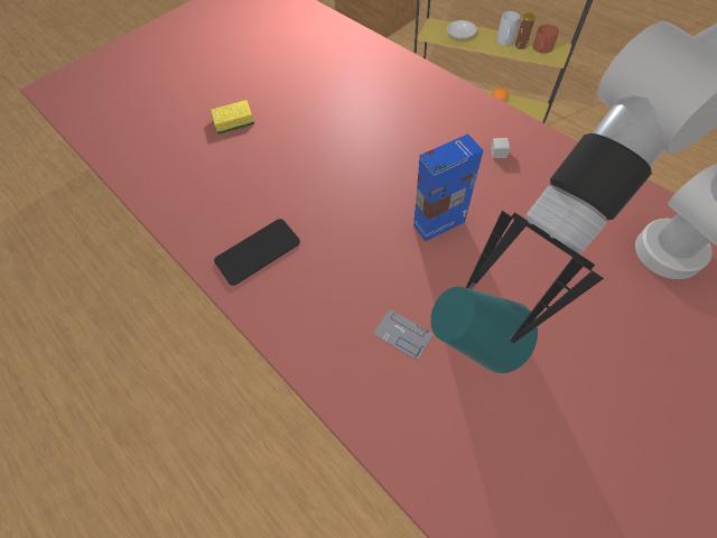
| more distant of the card at (403, 334) / the cup at (483, 327) | card |
| depth difference (the phone at (257, 251) farther than the surface at (521, 523)) (meters) | 0.234 |
| the sponge at (232, 117) or the surface at (713, 142) in front | sponge at (232, 117) |
| the cup at (483, 327) distance from the sponge at (232, 117) (meters) | 0.781 |
